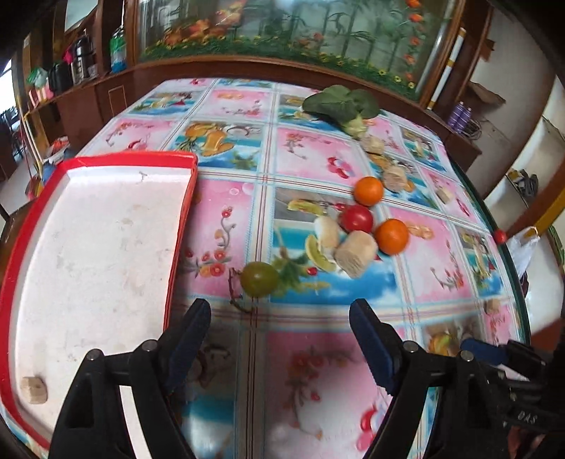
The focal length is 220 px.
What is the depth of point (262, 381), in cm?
12.3
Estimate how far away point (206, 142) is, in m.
0.254
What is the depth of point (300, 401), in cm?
11.9
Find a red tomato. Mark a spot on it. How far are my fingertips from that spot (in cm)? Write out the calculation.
Where the fingertips would meet: pixel (278, 300), depth ≈ 13.1 cm
Red tomato: pixel (356, 217), depth ≈ 18.7 cm
Ahead = object depth - fingertip depth = 18.7 - 13.1 = 5.6 cm
Right of the fingertips ≈ 6.9 cm
Down from the fingertips ≈ -5.8 cm
Distance = √(ahead² + right² + down²) = √(5.6² + 6.9² + (-5.8)²) = 10.6 cm
